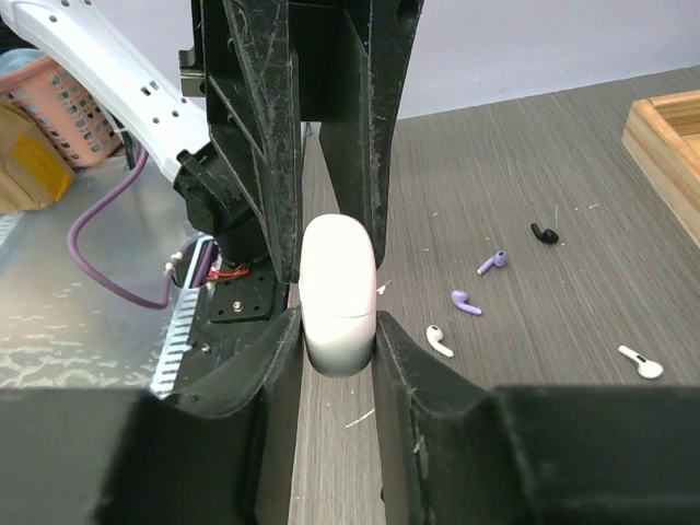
Identify the one closer to the camera: the spot at pixel <373, 300> or the spot at pixel <35, 196>.
=> spot at pixel <373, 300>
How far is the spot at pixel <242, 20> from where the picture was taken? Use inches. Digits only.
=> 4.5
Tell me if the spot at pixel <187, 138> is nearer to the camera than 9 inches.
=> no
Report the depth value at the spot at pixel <543, 19>. Use inches. Digits only.
=> 23.3
quick check: the spot at pixel <167, 305> or the spot at pixel <249, 59> closer to cam?
=> spot at pixel <249, 59>
What is the direct line distance between the spot at pixel <373, 300> and the spot at pixel <543, 19>? Use inches. Digits only.
=> 25.6
